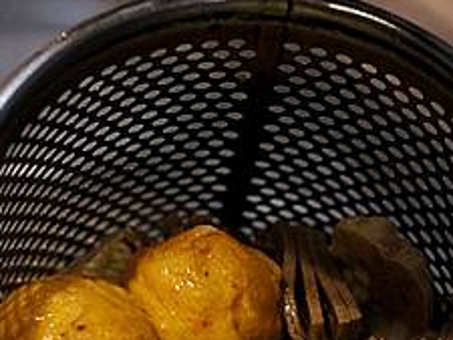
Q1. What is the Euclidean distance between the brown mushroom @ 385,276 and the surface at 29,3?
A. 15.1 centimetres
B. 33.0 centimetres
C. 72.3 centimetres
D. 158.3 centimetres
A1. B

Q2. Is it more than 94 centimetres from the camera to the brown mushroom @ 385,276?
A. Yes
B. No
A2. B

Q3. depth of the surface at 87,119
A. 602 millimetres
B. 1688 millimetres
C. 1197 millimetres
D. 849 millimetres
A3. A

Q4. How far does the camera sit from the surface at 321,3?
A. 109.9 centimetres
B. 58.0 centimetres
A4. B

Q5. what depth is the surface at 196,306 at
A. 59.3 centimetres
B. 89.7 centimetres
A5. A

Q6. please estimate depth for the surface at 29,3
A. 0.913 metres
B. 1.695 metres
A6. A

